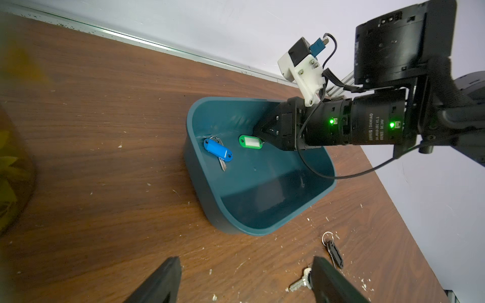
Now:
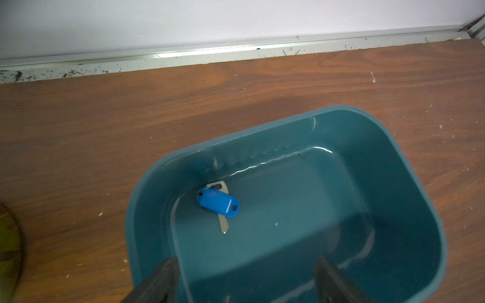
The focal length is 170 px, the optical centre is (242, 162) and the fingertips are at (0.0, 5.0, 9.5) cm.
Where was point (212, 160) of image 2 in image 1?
[219, 117]
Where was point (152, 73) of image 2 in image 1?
[153, 53]
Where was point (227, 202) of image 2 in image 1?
[224, 151]
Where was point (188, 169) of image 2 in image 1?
[205, 118]
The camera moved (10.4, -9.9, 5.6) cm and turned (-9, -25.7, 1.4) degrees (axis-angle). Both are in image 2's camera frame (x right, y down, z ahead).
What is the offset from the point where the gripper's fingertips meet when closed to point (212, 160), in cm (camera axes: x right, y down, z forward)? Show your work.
Same point in image 1: (219, 117)
Lens distortion: small
Corrected for the turn = (219, 117) rotated by (9, 25.7, -1.4) degrees = (297, 84)
Shift in x = 297 - 212 = 85 px
Pixels from centre = 297 - 242 = 55 px
Depth = (focal length * move right - pixels from centre * move ahead) / shift = (170 * 10.4 - 55 * 5.6) / 85 = (1768 - 308) / 85 = 1460 / 85 = 17.2 cm
Right of the camera = (x - centre x) * depth / focal length = (212 - 242) * 17.2 / 170 = -3.0 cm
Down from the camera = (y - centre y) * depth / focal length = (160 - 162) * 17.2 / 170 = -0.2 cm
Offset = (right, down, depth) - fingertips = (-3.0, -0.2, 17.2) - (0.0, 5.0, 9.5) = (-3.0, -5.2, 7.7) cm
Would the fingertips close on that exact spot? no
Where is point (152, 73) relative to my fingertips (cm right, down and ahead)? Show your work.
Same point in image 1: (153, 53)
Lens distortion: small
Corrected for the turn = (153, 53) rotated by (9, 25.7, -1.4) degrees = (229, 30)
Shift in x = 229 - 152 = 77 px
Pixels from centre = 229 - 242 = -13 px
Depth = (focal length * move right - pixels from centre * move ahead) / shift = (170 * 10.4 - (-13) * 5.6) / 77 = (1768 - (-72.8)) / 77 = 1840.8 / 77 = 23.9 cm
Right of the camera ~ -12.6 cm
Down from the camera ~ -11.8 cm
Offset = (right, down, depth) - fingertips = (-12.6, -11.8, 23.9) - (0.0, 5.0, 9.5) = (-12.6, -16.8, 14.4) cm
Would the fingertips close on that exact spot? no
